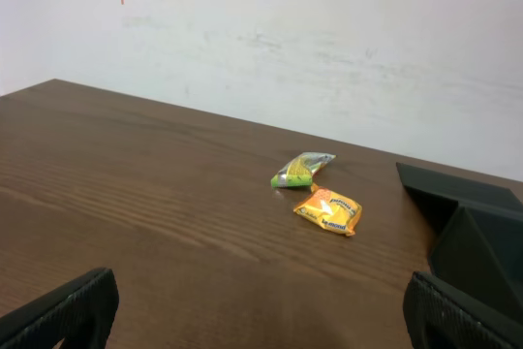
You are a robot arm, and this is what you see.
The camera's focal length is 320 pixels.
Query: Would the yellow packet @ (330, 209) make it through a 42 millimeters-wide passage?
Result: No
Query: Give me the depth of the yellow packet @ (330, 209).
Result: 37.9 centimeters
